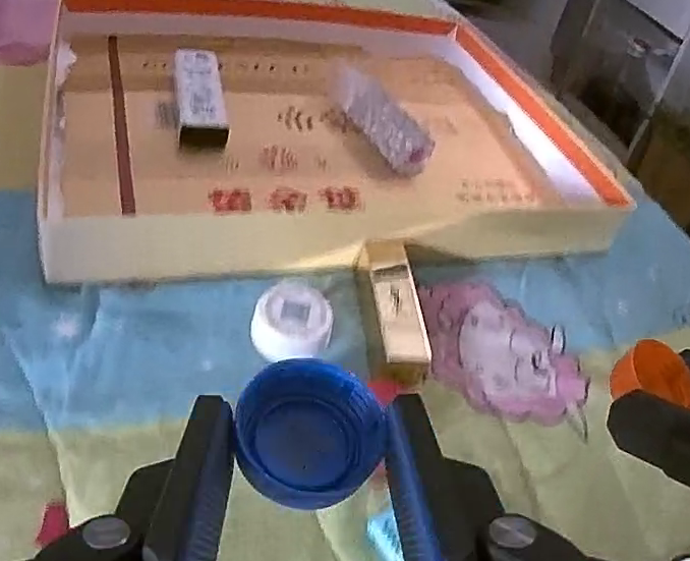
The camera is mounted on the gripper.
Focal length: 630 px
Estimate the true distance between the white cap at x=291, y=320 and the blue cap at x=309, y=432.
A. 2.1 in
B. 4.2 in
B

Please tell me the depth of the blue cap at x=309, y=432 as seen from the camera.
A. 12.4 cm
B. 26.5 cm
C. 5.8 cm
A

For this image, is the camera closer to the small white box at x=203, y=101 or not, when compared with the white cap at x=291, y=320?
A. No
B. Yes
A

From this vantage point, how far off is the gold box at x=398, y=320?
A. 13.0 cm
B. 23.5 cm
B

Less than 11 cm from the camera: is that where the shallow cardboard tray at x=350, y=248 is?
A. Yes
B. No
B

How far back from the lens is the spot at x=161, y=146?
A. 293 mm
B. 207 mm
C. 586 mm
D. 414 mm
A

